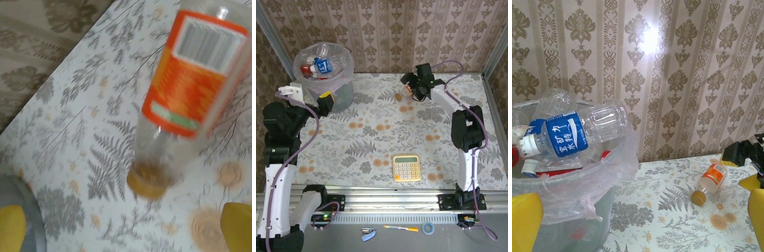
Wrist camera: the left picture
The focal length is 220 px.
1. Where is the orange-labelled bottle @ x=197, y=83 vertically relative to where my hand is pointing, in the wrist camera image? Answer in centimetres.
4.2 centimetres up
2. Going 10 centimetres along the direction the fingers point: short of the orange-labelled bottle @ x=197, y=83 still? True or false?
false
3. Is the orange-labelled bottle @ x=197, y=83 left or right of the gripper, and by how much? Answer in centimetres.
4.8 centimetres right
